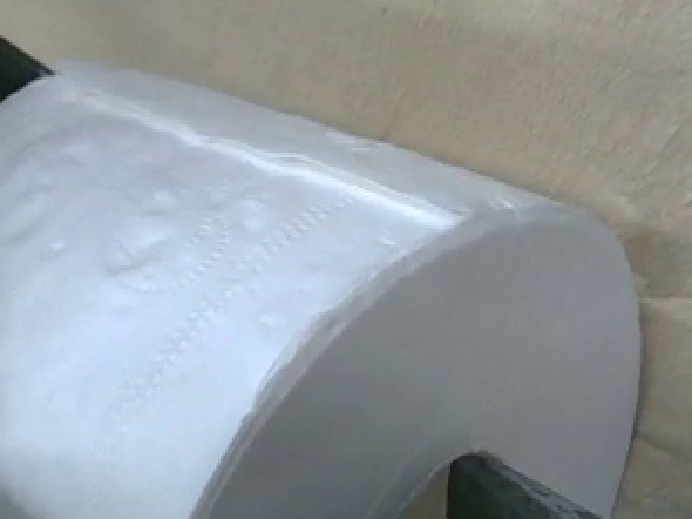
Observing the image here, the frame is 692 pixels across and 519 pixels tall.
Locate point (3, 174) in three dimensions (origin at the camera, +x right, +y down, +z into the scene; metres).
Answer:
(-0.057, -0.014, 0.164)

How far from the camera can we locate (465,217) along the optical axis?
13.5 cm

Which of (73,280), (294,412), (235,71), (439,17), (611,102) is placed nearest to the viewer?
(294,412)

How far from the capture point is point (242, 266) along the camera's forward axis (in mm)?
130

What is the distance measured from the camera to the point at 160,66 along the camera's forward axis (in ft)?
0.934

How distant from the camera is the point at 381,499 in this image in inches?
5.46

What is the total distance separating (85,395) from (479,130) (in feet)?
0.377

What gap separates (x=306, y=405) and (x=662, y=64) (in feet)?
0.347

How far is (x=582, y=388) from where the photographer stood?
17.3cm

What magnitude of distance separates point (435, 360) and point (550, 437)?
0.134 feet

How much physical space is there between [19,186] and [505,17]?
106 millimetres

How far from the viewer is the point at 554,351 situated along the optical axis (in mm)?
162

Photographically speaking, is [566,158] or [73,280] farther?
[566,158]

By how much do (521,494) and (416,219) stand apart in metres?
0.035

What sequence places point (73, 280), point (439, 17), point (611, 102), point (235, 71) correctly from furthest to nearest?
1. point (235, 71)
2. point (439, 17)
3. point (611, 102)
4. point (73, 280)

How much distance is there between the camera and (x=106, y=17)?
0.303 metres

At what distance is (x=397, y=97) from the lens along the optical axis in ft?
0.754

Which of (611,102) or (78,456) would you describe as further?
(611,102)

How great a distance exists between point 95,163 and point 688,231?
104 millimetres

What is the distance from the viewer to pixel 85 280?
0.139 meters

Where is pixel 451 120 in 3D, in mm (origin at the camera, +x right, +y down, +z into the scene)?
(22, -30, 220)

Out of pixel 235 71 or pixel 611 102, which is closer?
pixel 611 102

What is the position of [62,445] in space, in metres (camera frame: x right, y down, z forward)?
(-0.036, 0.023, 0.126)
